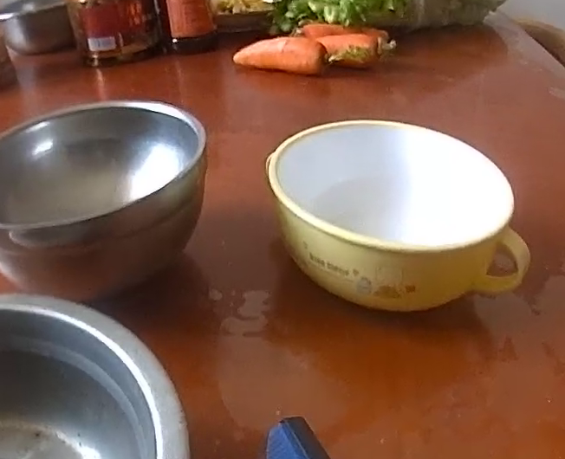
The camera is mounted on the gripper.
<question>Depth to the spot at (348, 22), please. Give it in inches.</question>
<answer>20.2</answer>
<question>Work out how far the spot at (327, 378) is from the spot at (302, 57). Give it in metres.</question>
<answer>0.335</answer>
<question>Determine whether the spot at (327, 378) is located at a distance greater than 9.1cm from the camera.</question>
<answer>yes</answer>
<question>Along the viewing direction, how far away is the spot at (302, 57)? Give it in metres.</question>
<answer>0.465</answer>
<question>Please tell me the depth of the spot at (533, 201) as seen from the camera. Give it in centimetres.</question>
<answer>31.6</answer>
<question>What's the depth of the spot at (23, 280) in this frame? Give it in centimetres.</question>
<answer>19.9</answer>
